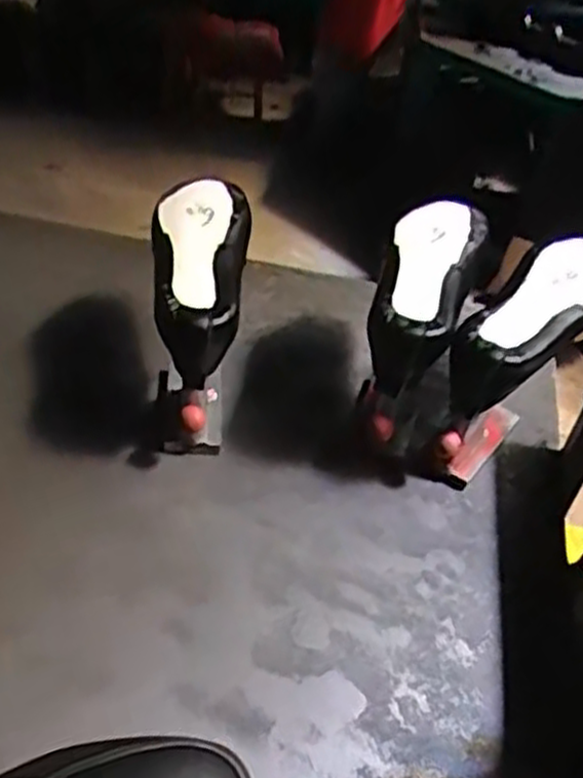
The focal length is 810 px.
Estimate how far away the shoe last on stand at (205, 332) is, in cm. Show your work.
Edge pixels: (200, 178), (200, 454)
Physical size ~ 29.6 cm
Size in pixels = 454 - 178 = 276 px
Distance = focal length * physical size / size in pixels = 810 * 29.6 / 276 = 86.9 cm
